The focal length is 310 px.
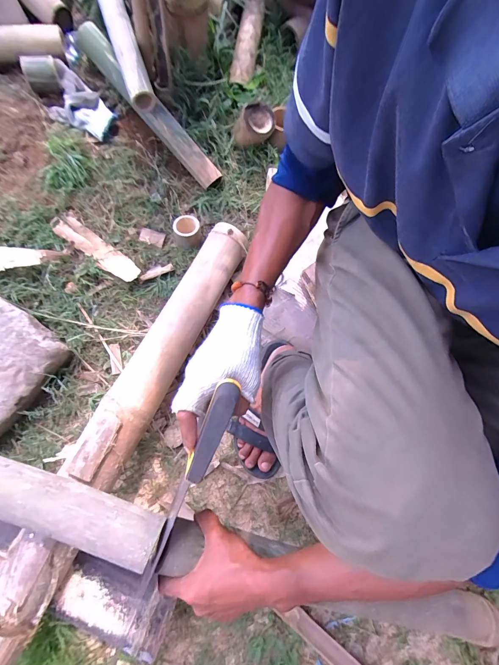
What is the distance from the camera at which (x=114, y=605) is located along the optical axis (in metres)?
0.477

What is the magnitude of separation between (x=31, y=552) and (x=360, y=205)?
59.7 centimetres

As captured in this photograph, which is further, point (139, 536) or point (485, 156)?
point (139, 536)

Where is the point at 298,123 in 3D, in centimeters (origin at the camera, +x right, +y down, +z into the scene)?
(4.7, -20.2, 30.1)

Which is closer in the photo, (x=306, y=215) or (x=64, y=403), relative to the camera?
(x=306, y=215)

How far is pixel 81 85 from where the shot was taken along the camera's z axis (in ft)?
2.370

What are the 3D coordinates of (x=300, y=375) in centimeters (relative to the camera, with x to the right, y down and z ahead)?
(5.9, 5.0, 36.1)

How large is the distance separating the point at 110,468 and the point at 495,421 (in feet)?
1.728

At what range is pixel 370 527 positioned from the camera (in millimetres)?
185

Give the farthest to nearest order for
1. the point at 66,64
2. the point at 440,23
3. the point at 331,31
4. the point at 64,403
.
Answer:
the point at 66,64 > the point at 64,403 > the point at 331,31 > the point at 440,23

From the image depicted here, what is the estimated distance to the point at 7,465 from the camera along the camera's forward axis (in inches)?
16.27

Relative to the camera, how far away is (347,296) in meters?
0.309

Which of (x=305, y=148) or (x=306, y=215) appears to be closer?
(x=305, y=148)

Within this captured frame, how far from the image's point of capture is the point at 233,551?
0.380m

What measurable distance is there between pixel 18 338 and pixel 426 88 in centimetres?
68.8

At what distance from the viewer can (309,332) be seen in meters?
0.622

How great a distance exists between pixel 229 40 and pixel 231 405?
923mm

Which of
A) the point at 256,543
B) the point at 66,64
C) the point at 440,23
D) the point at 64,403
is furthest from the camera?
the point at 66,64

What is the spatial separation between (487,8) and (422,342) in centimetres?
19.3

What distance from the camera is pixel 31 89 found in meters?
0.700

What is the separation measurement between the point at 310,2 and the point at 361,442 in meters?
1.128

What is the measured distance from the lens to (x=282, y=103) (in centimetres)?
79.1

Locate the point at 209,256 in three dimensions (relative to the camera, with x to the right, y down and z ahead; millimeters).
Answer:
(-85, -161, 659)
